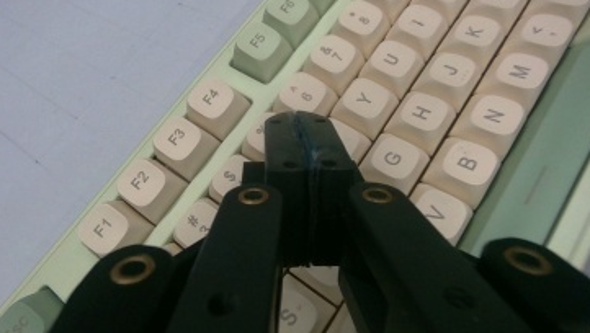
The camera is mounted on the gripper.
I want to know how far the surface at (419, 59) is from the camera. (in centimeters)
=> About 12.7 cm.
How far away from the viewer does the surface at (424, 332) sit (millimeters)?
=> Roughly 49 mm from the viewpoint.
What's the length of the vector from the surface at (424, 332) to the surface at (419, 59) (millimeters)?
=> About 102 mm.
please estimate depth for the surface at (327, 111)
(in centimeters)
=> I'd estimate 12.5 cm.
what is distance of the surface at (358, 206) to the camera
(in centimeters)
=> The depth is 7.3 cm.
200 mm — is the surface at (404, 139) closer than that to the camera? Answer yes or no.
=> yes
